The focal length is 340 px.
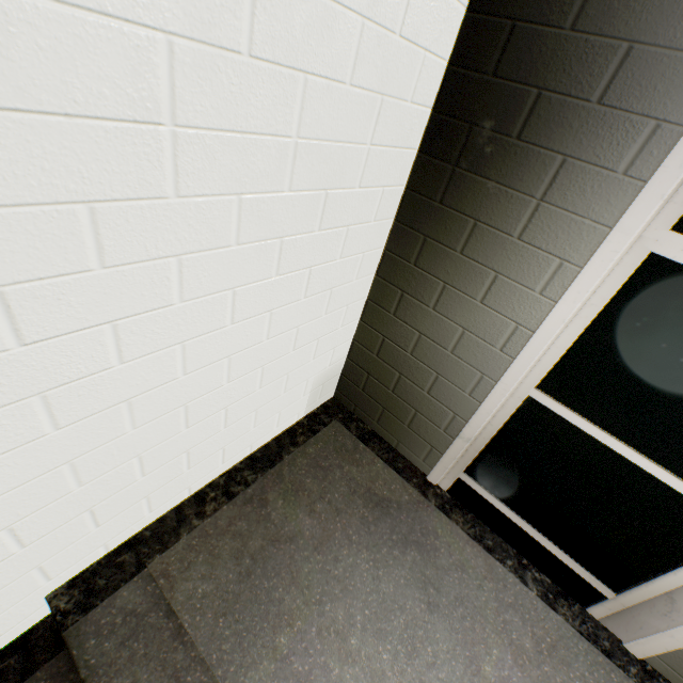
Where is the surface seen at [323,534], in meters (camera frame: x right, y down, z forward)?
(-0.10, 1.05, 1.87)

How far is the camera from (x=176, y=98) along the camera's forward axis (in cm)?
78

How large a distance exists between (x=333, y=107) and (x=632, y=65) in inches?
38.5

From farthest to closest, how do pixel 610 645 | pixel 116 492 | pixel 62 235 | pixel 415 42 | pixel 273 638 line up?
1. pixel 610 645
2. pixel 273 638
3. pixel 116 492
4. pixel 415 42
5. pixel 62 235

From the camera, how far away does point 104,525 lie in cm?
145

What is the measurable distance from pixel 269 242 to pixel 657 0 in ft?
4.61

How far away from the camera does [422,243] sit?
1777 mm

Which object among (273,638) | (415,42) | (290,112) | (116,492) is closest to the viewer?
(290,112)

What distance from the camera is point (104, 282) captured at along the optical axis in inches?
34.8

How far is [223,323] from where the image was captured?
130cm

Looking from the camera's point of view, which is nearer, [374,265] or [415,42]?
[415,42]

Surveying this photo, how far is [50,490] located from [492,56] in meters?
2.24

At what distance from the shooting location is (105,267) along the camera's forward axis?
86 cm

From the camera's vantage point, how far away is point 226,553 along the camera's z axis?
1.69 m

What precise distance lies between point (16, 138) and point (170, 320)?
0.57m

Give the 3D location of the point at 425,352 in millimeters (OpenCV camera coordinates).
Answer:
(489, 65, 1995)

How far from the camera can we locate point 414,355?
2051 mm

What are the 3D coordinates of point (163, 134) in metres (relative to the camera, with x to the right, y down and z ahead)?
(-0.41, -0.48, 0.80)

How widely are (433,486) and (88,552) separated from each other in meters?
1.89

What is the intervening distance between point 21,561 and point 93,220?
128 centimetres

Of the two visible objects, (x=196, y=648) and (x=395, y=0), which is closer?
(x=395, y=0)

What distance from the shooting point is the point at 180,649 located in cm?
139

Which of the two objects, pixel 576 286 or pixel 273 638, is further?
pixel 273 638
